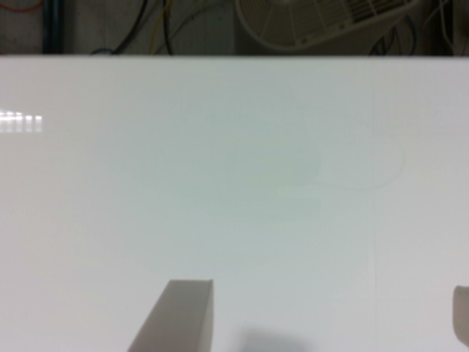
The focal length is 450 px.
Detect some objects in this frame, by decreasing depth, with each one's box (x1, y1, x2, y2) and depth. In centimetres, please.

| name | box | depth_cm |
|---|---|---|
| black cable | [163, 0, 174, 56] | 143.5 |
| black cable | [113, 0, 148, 54] | 143.2 |
| beige electric fan | [234, 0, 419, 56] | 98.7 |

